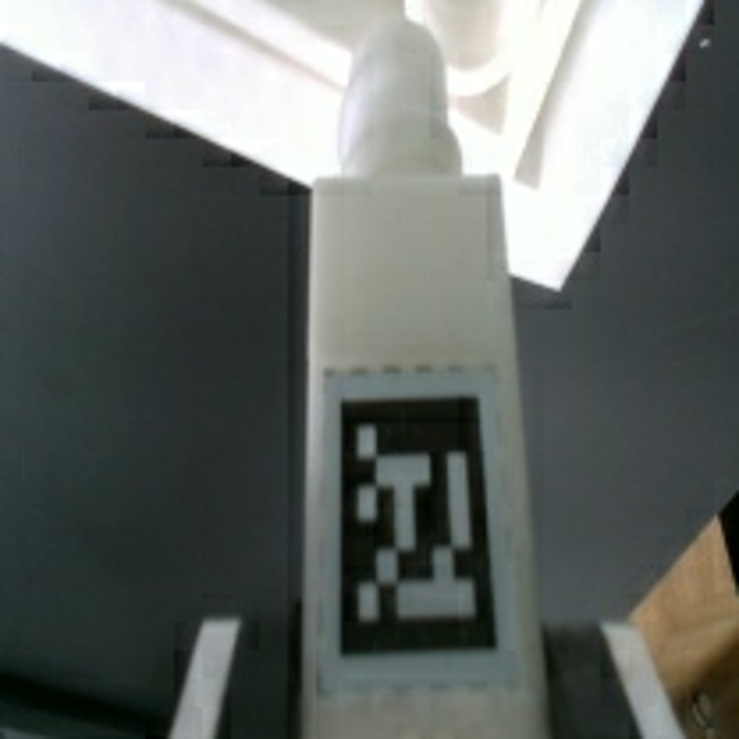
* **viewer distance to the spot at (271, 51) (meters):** 0.14
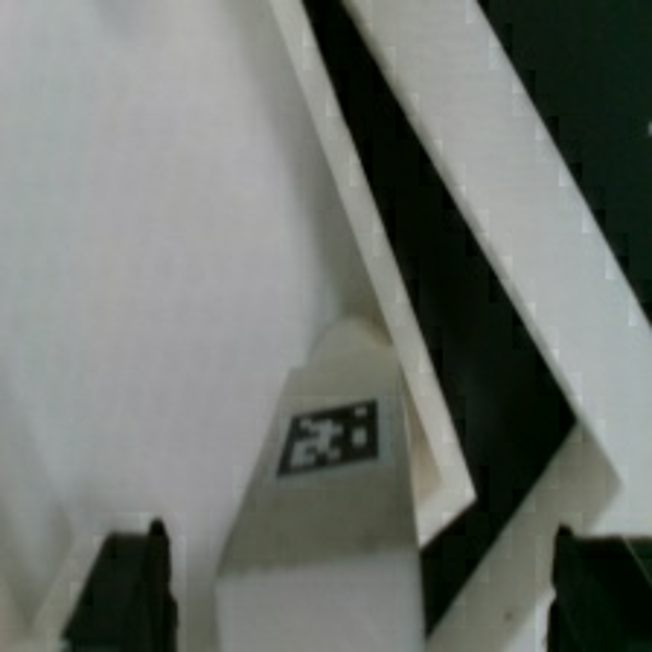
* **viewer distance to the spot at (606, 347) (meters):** 0.12
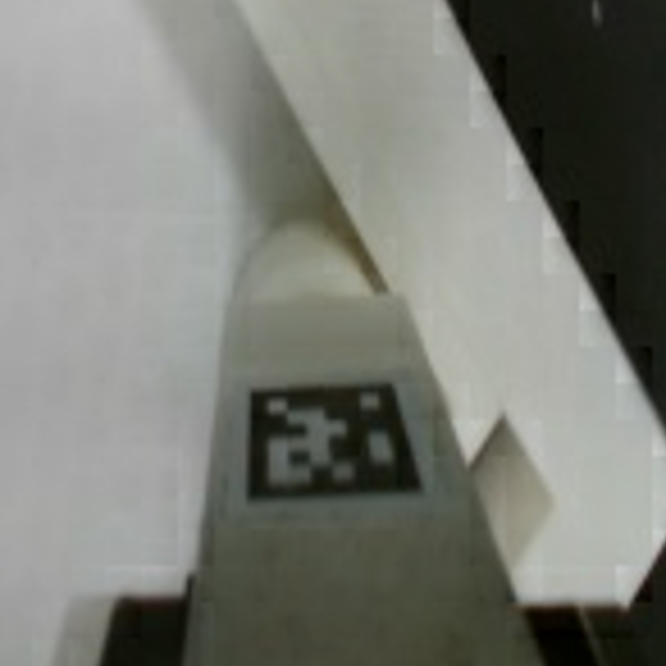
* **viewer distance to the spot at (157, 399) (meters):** 0.16
